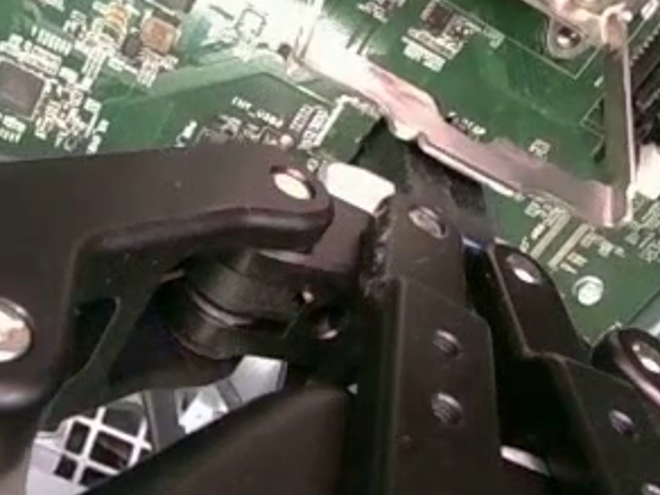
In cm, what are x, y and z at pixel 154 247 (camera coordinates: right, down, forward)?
(-1.8, 0.0, 9.4)

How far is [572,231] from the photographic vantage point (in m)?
0.220

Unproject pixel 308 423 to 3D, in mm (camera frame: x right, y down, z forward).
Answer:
(-2, 16, 82)

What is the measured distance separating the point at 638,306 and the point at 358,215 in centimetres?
13.0

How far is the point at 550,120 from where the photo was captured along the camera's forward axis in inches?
8.00

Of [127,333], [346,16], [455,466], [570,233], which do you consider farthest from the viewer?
[570,233]

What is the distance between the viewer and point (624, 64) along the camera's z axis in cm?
18.7

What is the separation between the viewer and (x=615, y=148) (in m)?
0.189

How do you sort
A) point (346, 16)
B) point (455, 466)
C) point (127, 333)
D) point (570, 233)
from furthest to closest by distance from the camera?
point (570, 233), point (346, 16), point (127, 333), point (455, 466)

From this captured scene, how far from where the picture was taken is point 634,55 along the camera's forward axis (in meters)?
0.192

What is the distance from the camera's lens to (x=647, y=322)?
0.754ft

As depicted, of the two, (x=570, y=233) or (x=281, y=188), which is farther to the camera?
(x=570, y=233)

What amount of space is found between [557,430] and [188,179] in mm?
49

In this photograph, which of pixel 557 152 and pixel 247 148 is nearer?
pixel 247 148

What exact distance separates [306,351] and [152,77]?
108mm

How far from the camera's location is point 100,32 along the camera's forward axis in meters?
0.197

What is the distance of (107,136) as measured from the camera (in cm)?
21.2

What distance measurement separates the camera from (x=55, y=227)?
0.084 m

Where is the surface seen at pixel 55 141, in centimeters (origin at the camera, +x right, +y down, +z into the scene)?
(-6.5, -2.5, 21.3)

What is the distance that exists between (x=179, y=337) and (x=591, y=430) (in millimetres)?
49

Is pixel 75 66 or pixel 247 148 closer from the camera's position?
pixel 247 148

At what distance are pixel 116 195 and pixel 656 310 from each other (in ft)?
0.566

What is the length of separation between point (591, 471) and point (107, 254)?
5.1cm
